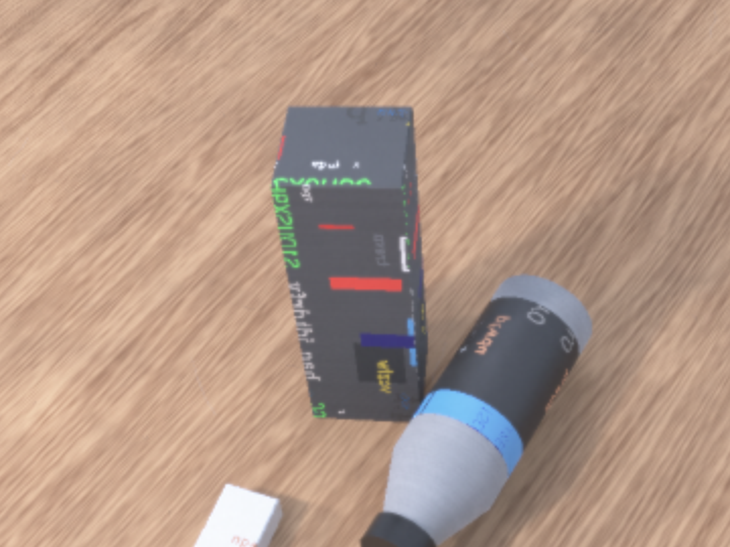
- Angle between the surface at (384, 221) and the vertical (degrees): 0
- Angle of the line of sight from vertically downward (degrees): 42
